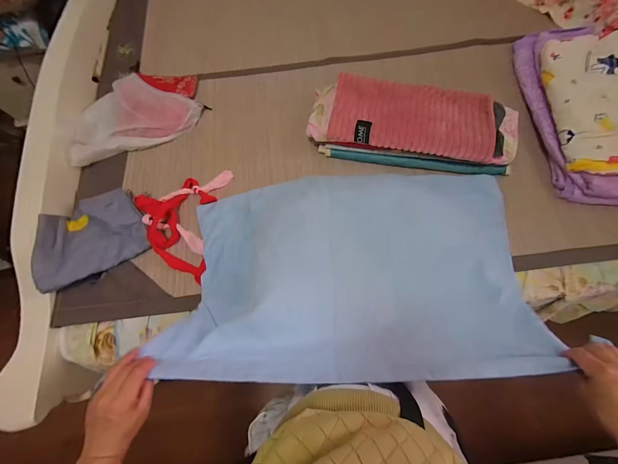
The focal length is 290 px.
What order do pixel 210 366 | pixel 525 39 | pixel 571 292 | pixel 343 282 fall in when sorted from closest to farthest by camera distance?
pixel 210 366 → pixel 343 282 → pixel 571 292 → pixel 525 39

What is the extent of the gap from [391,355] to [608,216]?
68.8 cm

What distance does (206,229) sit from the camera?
0.73 meters

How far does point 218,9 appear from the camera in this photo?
1004mm

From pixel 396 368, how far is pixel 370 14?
1108 mm

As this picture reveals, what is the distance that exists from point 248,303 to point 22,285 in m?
0.55

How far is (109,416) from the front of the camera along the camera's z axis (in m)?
0.38

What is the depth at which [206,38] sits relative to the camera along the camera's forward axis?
974 millimetres

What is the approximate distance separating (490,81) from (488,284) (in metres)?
0.67

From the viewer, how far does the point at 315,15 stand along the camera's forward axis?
0.99 m

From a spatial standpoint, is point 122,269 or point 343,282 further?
point 122,269

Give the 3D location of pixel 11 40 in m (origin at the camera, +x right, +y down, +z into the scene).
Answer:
(-1.137, -0.731, 1.102)

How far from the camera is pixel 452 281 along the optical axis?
0.58m

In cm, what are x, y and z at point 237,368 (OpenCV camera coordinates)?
(-11.2, 21.3, 45.3)

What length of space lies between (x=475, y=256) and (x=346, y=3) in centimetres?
97.6

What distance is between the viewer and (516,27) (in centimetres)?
90.1

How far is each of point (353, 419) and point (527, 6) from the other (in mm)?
1358

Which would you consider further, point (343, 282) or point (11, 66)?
point (11, 66)

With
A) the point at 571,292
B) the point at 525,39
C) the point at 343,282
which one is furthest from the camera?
the point at 525,39

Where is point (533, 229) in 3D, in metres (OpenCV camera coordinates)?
(0.582, -0.007, 0.727)

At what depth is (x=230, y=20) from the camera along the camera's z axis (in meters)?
0.99

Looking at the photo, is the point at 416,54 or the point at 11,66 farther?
the point at 11,66

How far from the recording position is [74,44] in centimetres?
86.8
